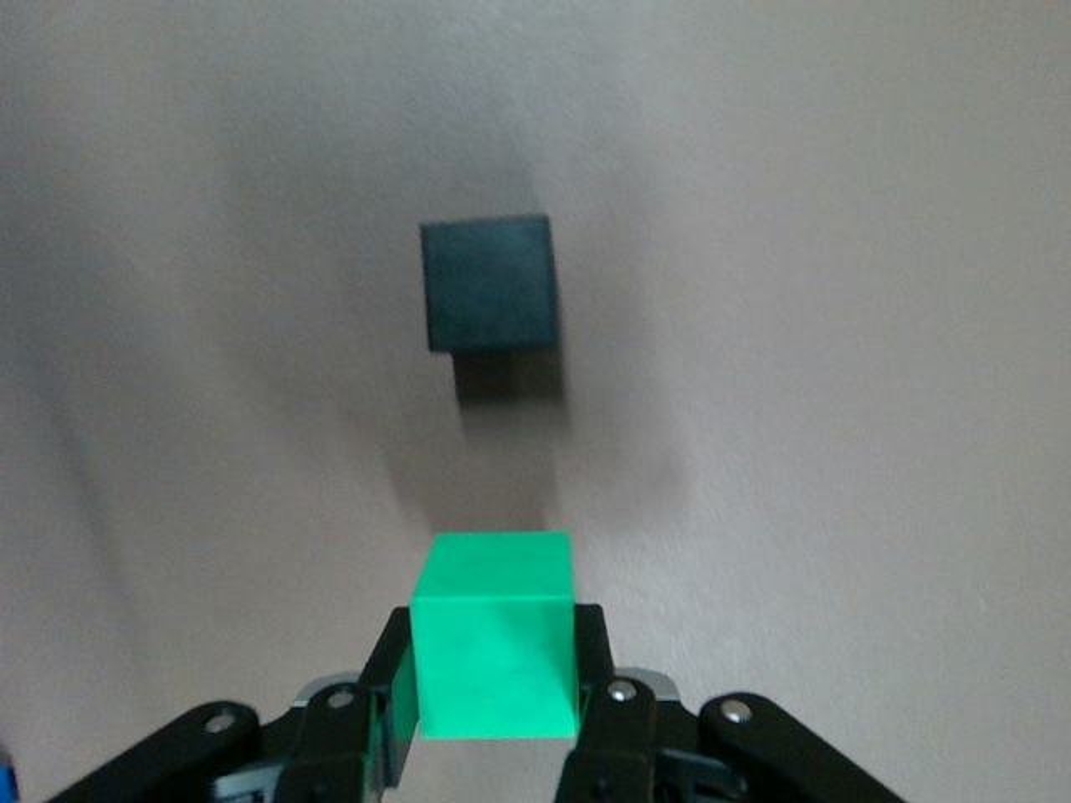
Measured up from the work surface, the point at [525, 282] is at 4cm.
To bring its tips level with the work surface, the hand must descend 5cm.
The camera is 21cm above the work surface.
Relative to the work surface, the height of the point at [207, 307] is 0cm.
